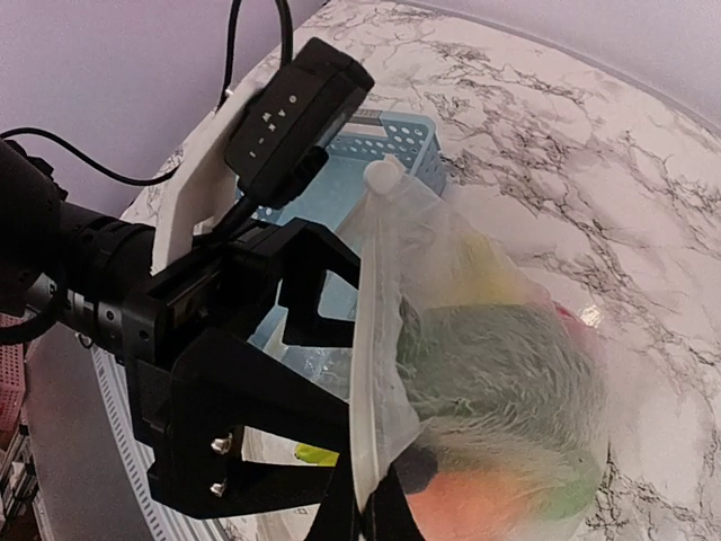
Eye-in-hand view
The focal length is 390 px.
Straight-line distance, the surface at (x=28, y=274) to the surface at (x=308, y=404): 4.5 in.
Between the surface at (x=224, y=407) and the surface at (x=28, y=274), the greater distance from the camera belongs to the surface at (x=28, y=274).
distance from the surface at (x=60, y=54) to the surface at (x=224, y=407) is roughly 30.2 in
The distance from the camera to the surface at (x=308, y=404) is 3.7 in.
